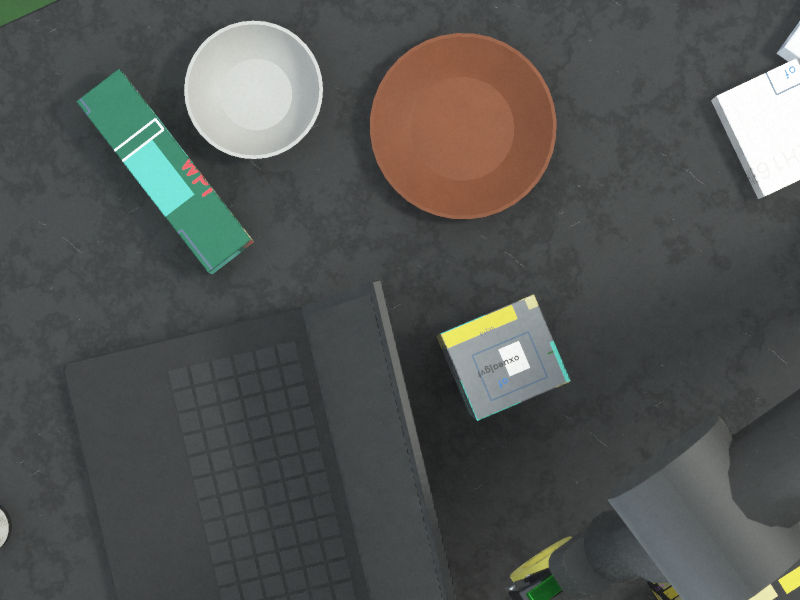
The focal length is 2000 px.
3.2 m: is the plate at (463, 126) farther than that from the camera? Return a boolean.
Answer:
false
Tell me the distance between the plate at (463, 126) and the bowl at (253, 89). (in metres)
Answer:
0.18 m
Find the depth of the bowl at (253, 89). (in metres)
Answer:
1.72 m
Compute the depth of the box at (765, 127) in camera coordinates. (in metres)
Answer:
1.69 m
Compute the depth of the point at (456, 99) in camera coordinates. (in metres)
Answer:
1.72 m
